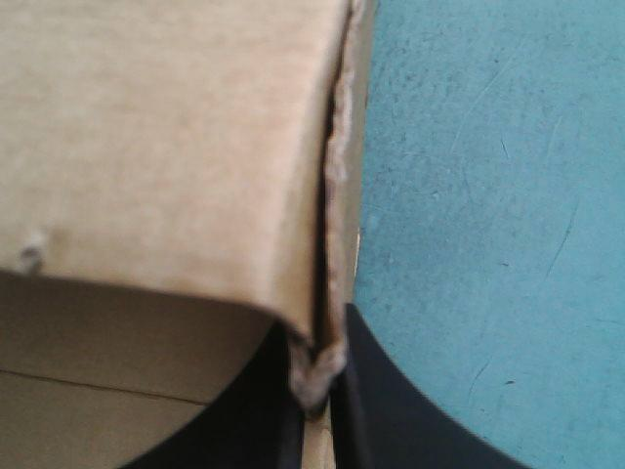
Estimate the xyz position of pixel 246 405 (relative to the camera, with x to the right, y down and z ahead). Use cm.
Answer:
(-1.0, 3.0, 7.6)

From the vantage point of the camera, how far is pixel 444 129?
0.895 feet

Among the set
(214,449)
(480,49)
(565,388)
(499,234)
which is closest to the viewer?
(214,449)

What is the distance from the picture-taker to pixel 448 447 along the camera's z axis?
64 millimetres

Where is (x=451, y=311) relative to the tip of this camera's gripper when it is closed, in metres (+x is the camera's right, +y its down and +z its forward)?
(0.068, 0.017, 0.117)

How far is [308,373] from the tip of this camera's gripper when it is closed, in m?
0.036

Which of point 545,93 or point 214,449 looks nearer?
point 214,449

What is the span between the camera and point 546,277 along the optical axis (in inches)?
9.52

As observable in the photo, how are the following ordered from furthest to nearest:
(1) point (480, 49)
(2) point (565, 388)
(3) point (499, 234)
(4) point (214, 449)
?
(1) point (480, 49) > (3) point (499, 234) > (2) point (565, 388) > (4) point (214, 449)

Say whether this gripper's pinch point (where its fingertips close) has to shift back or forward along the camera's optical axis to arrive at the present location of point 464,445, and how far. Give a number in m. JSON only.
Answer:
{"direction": "back", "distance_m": 0.058}

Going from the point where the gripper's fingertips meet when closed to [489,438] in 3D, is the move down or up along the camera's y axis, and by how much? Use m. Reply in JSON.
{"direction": "down", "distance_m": 0.070}

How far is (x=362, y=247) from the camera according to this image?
0.254 metres

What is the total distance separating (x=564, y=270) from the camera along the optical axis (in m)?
0.242

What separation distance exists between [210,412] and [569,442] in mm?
207

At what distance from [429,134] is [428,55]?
5.3 cm

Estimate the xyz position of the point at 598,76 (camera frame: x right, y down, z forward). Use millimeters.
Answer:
(162, -77, 276)

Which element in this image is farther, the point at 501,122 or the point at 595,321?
the point at 501,122

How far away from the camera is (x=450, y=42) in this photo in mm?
291

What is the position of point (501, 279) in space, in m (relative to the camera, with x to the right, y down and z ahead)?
(0.095, 0.034, 0.243)

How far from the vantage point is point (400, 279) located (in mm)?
247

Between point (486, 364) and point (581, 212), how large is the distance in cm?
9.4

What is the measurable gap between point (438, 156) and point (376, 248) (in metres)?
0.063

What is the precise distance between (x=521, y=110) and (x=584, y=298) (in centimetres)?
10.6

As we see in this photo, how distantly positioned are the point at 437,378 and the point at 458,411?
16 millimetres

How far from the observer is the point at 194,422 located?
0.070m

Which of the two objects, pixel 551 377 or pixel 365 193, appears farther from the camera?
pixel 365 193

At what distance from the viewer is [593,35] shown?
0.934ft
